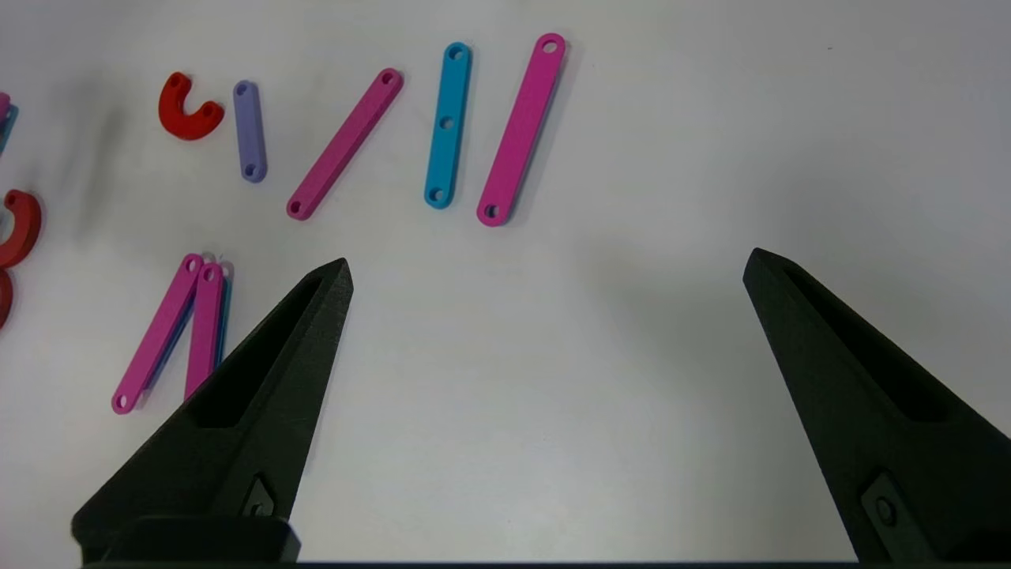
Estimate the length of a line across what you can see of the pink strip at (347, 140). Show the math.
Actual size: about 12.8 cm
Opposite edges: (292, 217), (397, 71)
Apparent size = sqrt((397 - 292)^2 + (217 - 71)^2) = 180 px
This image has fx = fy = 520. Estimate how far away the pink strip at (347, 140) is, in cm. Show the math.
Distance = focal length * actual size / apparent size = 520 * 12.8 / 180 = 37.0 cm
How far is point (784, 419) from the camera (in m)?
0.263
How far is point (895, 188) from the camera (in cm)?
26.9
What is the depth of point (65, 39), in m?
0.491
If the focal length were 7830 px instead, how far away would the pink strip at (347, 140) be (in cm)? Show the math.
Distance = focal length * actual size / apparent size = 7830 * 12.8 / 180 = 556.8 cm
